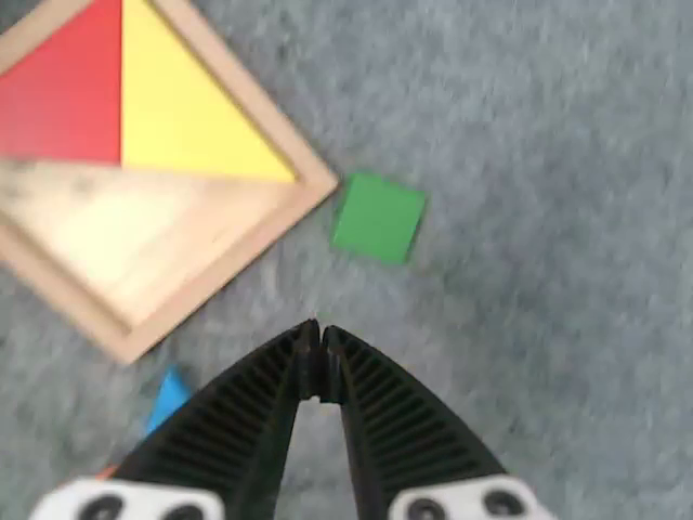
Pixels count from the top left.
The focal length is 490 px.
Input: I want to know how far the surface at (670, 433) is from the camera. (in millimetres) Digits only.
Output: 314
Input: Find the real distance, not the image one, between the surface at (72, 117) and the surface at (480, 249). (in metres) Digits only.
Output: 0.200
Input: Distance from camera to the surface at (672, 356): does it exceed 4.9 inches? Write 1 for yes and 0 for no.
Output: 1
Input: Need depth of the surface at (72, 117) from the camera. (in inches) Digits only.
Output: 7.9
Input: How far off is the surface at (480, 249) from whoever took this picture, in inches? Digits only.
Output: 10.3
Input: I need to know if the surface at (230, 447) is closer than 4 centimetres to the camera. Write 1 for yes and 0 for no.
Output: 0
